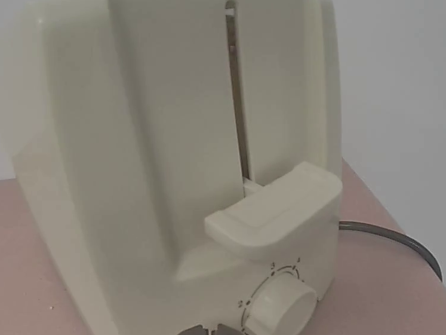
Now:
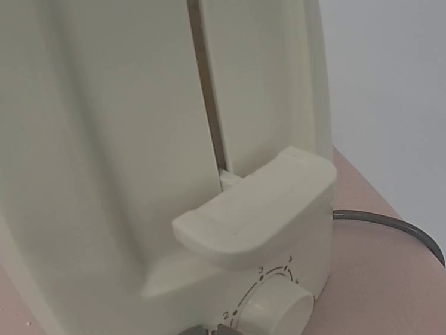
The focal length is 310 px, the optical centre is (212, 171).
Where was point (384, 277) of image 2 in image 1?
[383, 285]
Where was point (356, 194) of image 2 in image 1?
[361, 207]
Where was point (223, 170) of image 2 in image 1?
[246, 179]
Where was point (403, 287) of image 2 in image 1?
[400, 295]
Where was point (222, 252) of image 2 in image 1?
[245, 245]
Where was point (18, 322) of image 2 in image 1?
[41, 306]
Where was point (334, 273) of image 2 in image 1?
[337, 279]
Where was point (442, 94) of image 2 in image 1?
out of view
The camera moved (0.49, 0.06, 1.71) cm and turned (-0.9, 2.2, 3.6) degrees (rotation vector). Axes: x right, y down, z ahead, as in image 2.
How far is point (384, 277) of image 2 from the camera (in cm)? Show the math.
Match in image 1: (383, 285)
Lens distortion: too large to triangulate
Estimated depth ≈ 15.7 cm
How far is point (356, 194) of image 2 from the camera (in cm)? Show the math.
Match in image 1: (361, 207)
Lens distortion: too large to triangulate
Estimated depth ≈ 23.1 cm
